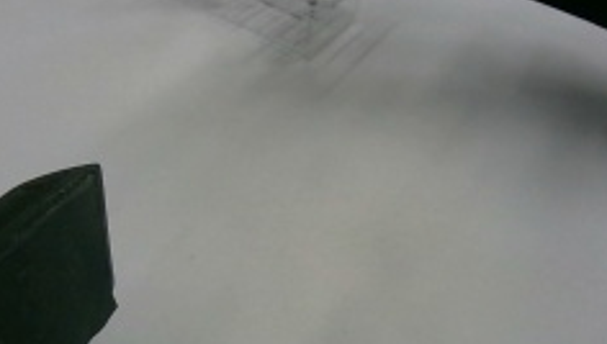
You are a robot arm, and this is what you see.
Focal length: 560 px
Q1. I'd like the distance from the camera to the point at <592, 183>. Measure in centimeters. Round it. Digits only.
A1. 35

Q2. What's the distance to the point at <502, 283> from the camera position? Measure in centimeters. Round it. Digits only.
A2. 28

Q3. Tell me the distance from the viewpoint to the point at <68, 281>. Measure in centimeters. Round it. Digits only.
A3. 8

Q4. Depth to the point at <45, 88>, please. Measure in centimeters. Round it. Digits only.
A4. 33

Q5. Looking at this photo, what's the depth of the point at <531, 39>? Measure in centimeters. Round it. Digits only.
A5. 47

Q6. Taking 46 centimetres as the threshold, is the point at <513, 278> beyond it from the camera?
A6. No.

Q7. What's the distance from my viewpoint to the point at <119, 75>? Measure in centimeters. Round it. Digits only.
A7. 35

